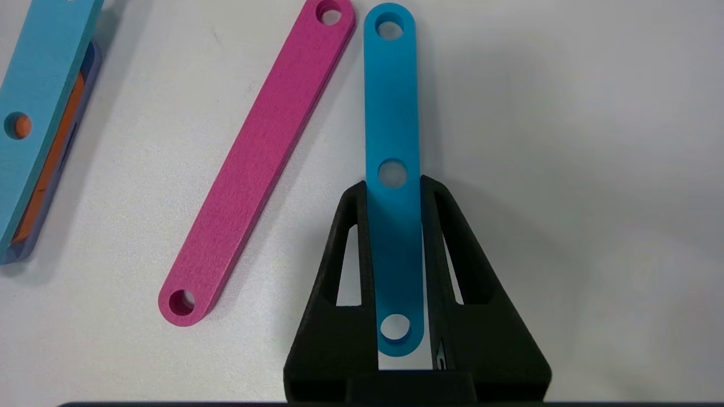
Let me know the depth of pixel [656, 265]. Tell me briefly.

Maybe 13.1 centimeters.

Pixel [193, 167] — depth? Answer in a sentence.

It's roughly 13.4 centimeters from the lens.

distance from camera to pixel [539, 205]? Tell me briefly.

13.2 centimeters, roughly.

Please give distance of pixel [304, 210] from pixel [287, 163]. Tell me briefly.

Around 1.8 centimeters, point to point.

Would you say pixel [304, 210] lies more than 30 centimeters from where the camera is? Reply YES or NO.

NO

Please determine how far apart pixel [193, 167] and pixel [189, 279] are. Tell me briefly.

4.0 centimeters or so.

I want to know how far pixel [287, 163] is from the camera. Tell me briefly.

About 13.3 centimeters.

